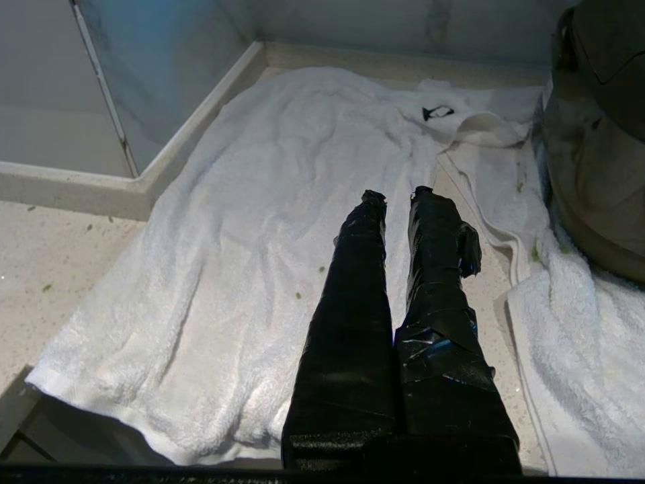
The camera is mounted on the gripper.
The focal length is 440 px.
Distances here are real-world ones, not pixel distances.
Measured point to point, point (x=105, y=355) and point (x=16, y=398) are 8cm apart.
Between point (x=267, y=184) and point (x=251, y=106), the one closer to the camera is point (x=267, y=184).
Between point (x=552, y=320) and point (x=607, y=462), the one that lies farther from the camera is point (x=552, y=320).
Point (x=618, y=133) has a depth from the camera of 33cm.
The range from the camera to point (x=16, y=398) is 36cm.
